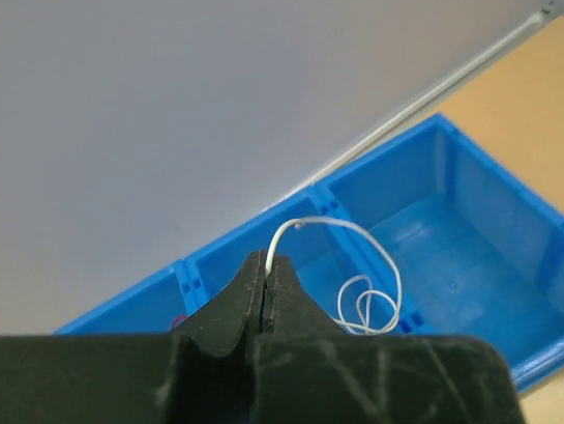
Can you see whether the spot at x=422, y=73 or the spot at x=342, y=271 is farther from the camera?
the spot at x=422, y=73
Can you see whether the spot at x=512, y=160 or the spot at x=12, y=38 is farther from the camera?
the spot at x=512, y=160
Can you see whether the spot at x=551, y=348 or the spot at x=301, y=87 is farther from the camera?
the spot at x=301, y=87
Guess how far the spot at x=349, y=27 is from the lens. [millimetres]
463 millimeters
